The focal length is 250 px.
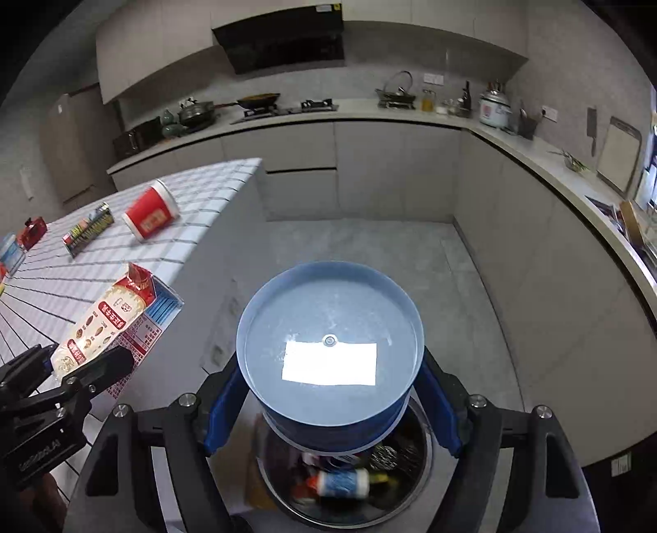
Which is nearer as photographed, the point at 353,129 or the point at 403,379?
the point at 403,379

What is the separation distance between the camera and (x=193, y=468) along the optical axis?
0.148 feet

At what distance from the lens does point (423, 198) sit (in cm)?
162.6

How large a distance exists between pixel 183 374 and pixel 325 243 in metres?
1.436

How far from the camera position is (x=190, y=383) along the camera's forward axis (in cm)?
29.2

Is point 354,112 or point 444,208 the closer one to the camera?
point 354,112

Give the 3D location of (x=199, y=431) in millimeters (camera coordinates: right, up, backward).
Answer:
(-42, -48, -62)

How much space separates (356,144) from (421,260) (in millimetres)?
836

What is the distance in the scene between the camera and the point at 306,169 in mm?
1544

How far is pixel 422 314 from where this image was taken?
121.4 cm

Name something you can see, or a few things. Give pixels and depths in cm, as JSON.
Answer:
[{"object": "blue cup", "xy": [331, 352], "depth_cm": 8.5}, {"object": "bin", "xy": [425, 446], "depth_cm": 26.9}]

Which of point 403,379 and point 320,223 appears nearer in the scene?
point 403,379

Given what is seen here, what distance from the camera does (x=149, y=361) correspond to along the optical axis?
0.652 feet

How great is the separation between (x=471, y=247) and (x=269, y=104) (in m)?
1.719

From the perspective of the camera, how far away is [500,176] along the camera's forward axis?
96.9cm

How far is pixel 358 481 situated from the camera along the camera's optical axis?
0.332 metres

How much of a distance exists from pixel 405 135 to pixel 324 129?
50.2cm

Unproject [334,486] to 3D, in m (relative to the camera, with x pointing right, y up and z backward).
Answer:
(0.004, -0.359, -0.333)
